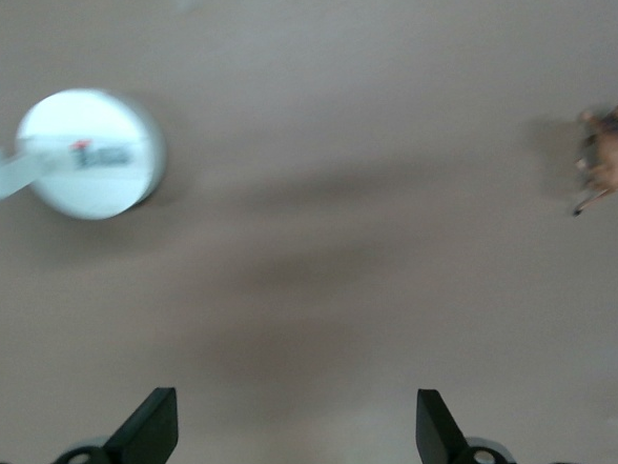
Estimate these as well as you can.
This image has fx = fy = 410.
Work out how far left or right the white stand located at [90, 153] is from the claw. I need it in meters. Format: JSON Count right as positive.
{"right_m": -0.213}

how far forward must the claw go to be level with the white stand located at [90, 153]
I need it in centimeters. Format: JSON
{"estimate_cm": 23.4}

